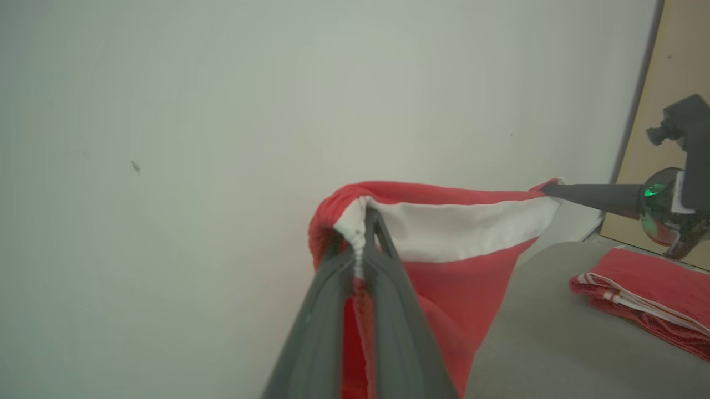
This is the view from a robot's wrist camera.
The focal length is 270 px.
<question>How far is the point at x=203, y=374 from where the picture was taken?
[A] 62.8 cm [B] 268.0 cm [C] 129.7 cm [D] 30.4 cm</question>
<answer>[D] 30.4 cm</answer>
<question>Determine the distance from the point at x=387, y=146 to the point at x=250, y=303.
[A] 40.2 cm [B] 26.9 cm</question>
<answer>[B] 26.9 cm</answer>
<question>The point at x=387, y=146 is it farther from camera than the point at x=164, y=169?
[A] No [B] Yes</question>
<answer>[B] Yes</answer>
